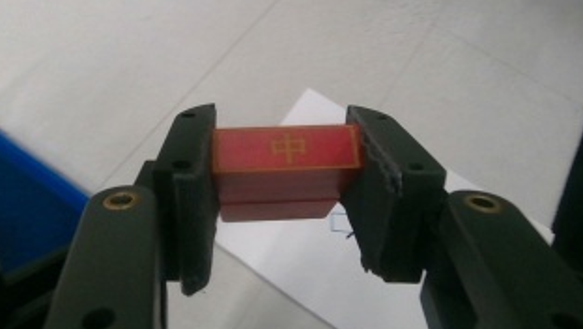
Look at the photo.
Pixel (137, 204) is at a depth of 73 mm.
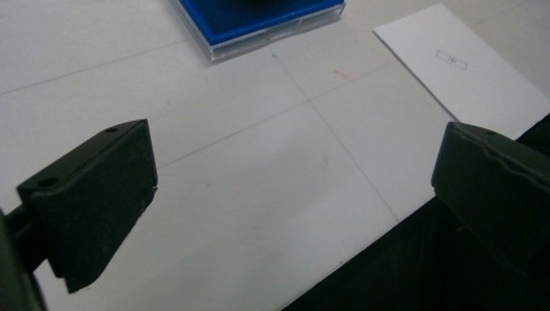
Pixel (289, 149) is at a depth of 195 mm.
